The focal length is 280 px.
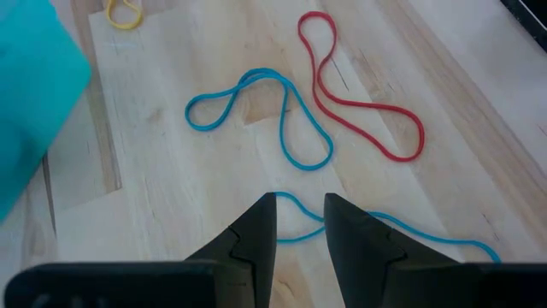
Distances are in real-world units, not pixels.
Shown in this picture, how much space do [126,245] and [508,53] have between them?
297mm

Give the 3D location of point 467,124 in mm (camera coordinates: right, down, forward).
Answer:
(130, -22, 186)

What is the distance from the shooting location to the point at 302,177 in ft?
0.576

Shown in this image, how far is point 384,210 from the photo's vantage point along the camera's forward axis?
16.8cm

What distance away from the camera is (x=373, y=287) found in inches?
2.56

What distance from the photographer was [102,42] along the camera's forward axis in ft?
0.703

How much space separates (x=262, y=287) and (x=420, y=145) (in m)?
0.154

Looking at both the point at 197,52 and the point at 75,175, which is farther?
the point at 197,52

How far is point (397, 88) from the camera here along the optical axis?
19.6 centimetres

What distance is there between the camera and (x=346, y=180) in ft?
0.572

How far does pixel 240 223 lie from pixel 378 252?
0.036 meters

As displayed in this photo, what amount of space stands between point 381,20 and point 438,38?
46 mm

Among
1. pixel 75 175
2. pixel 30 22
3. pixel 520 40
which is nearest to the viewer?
pixel 30 22

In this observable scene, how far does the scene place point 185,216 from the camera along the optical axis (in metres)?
0.168

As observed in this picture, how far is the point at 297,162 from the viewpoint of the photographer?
17.9cm

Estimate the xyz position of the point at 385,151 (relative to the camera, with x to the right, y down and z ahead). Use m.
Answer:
(0.071, -0.004, 0.179)

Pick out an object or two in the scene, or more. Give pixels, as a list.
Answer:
- blue band (282, 120)
